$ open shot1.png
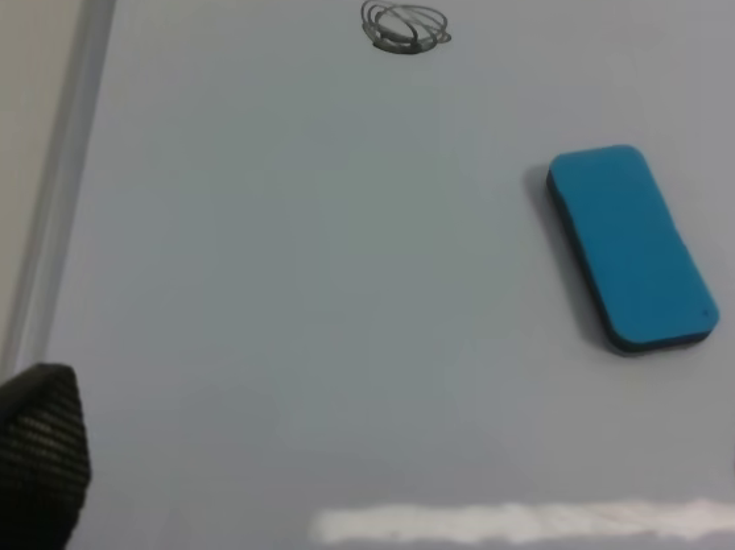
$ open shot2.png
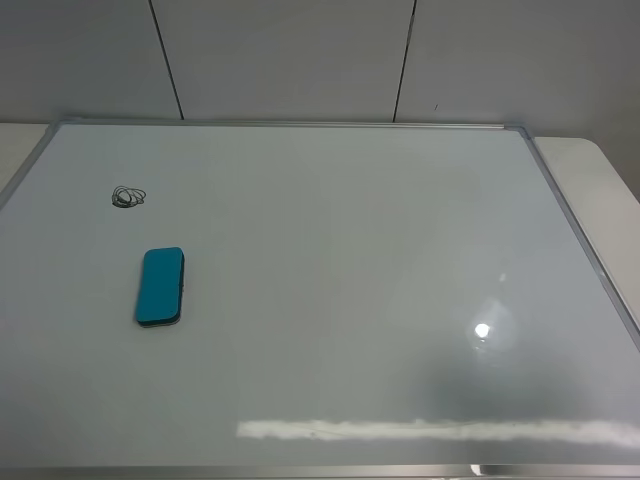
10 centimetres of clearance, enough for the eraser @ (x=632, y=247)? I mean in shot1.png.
Yes
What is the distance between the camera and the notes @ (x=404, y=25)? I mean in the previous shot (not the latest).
~57.3 centimetres
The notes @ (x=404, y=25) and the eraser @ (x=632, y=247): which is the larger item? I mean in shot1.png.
The eraser
